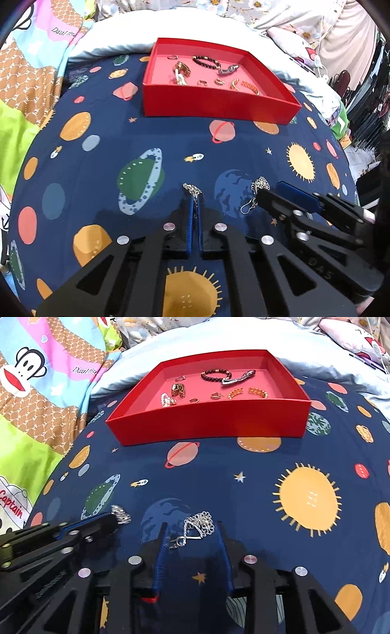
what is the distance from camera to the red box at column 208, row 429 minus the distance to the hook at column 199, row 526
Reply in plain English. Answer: Relative to the hook at column 199, row 526, the red box at column 208, row 429 is further back by 1.9 in.
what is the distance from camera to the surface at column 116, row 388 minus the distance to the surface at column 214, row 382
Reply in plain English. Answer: Relative to the surface at column 214, row 382, the surface at column 116, row 388 is further back by 4.0 in.
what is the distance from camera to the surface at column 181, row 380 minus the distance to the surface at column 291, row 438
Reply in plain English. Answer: Relative to the surface at column 291, row 438, the surface at column 181, row 380 is further back by 6.5 in.
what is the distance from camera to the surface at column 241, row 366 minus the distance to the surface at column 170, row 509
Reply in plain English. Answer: Relative to the surface at column 170, row 509, the surface at column 241, row 366 is further back by 6.0 in.
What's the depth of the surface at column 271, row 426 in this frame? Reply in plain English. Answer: From where the picture was taken, the surface at column 271, row 426 is about 6.5 in away.
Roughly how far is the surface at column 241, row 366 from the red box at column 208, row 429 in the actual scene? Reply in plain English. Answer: The actual distance between the surface at column 241, row 366 and the red box at column 208, row 429 is close to 9.4 in.
